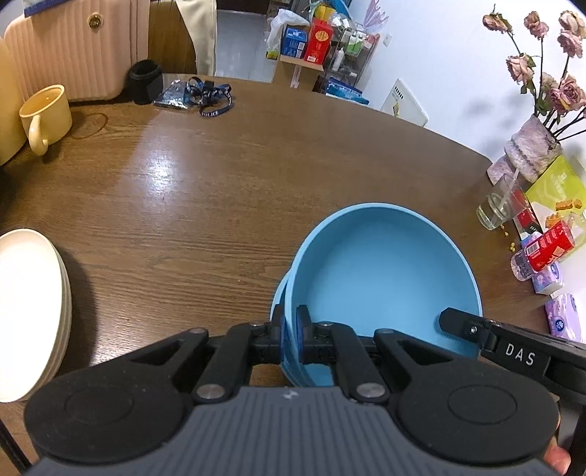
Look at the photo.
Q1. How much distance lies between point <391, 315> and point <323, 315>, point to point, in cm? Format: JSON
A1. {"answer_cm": 5.7}

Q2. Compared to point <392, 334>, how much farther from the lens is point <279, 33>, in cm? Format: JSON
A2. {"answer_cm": 154.5}

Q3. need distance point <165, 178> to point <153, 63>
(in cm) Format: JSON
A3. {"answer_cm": 26.1}

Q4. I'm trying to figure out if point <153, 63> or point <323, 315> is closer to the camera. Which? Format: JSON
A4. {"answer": "point <323, 315>"}

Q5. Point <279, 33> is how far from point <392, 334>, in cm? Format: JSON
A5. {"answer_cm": 225.7}

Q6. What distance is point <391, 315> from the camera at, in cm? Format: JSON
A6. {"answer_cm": 20.0}

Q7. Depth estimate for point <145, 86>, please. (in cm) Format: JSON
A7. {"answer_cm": 36.6}

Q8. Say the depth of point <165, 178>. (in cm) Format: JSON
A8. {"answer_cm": 33.2}

